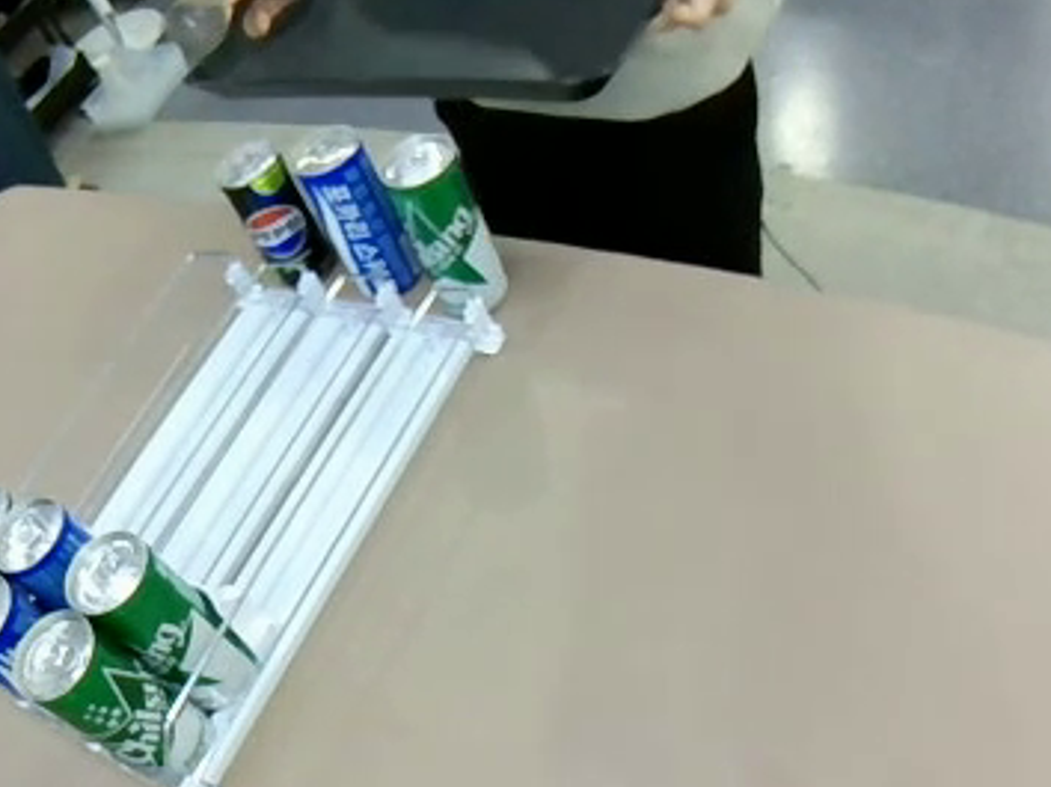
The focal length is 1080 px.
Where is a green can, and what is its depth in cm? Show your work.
Location: (431, 194)
Opposite edges: (409, 239), (478, 211)
Apparent size = sqrt((478 - 409)^2 + (239 - 211)^2) = 74 px
True size ≈ 5.0 cm
Depth = focal length * true size / apparent size = 1080 * 5.0 / 74 = 73.0 cm
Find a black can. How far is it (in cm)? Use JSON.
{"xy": [253, 176], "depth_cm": 76.2}
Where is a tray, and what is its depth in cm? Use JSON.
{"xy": [491, 1], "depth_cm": 71.3}
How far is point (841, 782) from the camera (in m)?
0.505
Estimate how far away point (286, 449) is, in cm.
75.3
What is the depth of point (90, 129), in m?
2.992
